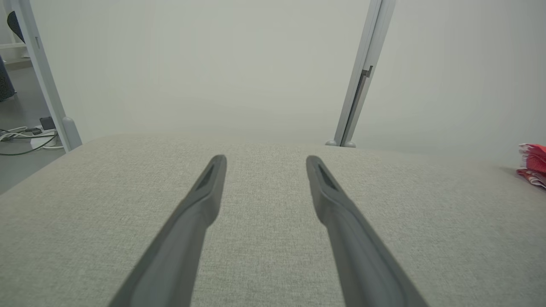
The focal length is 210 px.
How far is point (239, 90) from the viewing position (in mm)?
693

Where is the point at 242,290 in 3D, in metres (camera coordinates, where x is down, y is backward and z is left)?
(0.128, -0.181, 0.027)

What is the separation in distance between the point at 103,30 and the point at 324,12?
2.157 ft

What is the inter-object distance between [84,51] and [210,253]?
808 millimetres

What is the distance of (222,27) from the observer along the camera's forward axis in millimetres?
605

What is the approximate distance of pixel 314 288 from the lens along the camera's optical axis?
188mm

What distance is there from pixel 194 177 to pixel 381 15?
645mm

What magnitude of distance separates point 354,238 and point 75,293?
239 mm

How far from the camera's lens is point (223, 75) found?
67.1 cm

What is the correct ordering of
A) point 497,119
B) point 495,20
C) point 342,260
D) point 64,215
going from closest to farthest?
point 342,260 → point 64,215 → point 495,20 → point 497,119

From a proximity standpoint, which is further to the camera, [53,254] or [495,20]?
[495,20]

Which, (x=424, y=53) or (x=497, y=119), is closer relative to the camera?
(x=424, y=53)

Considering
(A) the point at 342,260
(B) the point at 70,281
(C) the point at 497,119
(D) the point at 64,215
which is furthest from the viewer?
(C) the point at 497,119

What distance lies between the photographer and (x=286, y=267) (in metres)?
0.201

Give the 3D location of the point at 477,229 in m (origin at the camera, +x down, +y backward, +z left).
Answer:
(0.110, -0.262, -0.268)

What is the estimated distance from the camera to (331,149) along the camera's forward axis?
43.7 centimetres

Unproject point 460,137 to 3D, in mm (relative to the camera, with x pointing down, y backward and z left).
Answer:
(-27, -751, -689)

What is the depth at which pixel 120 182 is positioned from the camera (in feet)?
0.962

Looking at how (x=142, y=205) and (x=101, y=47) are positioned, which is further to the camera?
(x=101, y=47)

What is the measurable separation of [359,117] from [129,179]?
0.683 meters

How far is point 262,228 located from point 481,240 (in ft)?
0.887

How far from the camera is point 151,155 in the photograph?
1.196 ft

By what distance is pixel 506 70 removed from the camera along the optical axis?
24.81 inches
